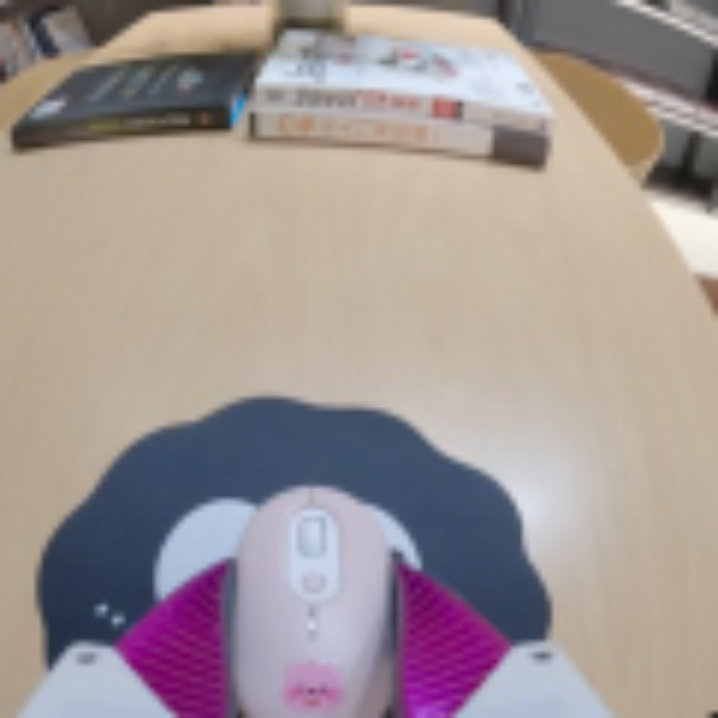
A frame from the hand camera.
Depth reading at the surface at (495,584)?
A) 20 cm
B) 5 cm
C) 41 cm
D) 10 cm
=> A)
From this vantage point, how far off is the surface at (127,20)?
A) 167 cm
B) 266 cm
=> A)
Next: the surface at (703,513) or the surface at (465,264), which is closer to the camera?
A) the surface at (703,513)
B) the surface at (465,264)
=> A)
